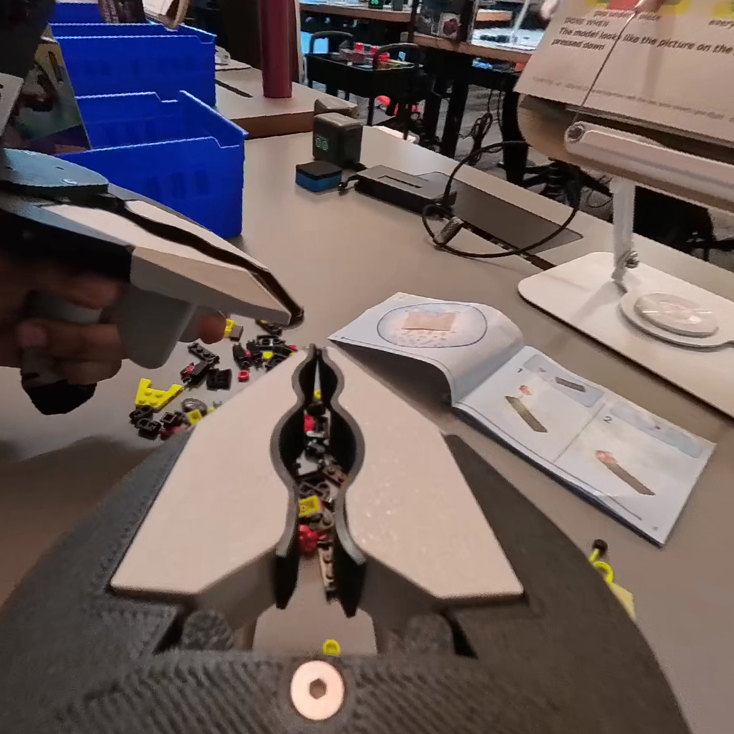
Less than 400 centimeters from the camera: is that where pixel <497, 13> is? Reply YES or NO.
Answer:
YES
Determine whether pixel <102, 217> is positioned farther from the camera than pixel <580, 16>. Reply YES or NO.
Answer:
NO
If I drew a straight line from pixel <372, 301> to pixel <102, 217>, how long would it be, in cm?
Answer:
~25.8 centimeters
